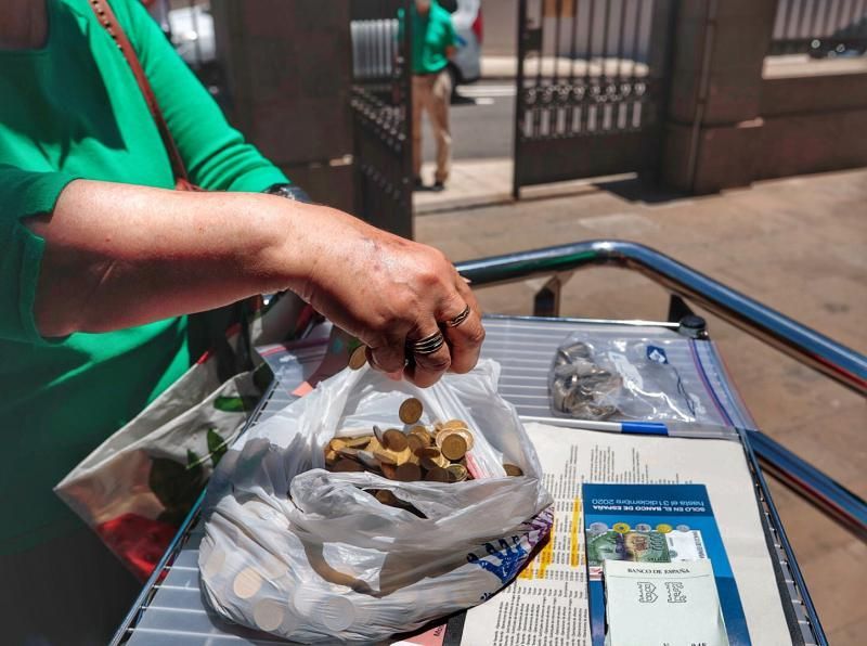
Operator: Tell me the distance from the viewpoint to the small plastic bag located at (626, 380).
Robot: That's 123.7cm.
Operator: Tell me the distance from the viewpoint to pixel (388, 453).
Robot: That's 106.4cm.
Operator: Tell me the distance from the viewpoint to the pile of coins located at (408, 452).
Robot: That's 106.3cm.
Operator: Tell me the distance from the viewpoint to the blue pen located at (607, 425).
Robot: That's 116.8cm.
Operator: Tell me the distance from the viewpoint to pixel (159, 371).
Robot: That's 115.7cm.
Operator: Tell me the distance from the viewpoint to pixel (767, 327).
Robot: That's 122.2cm.
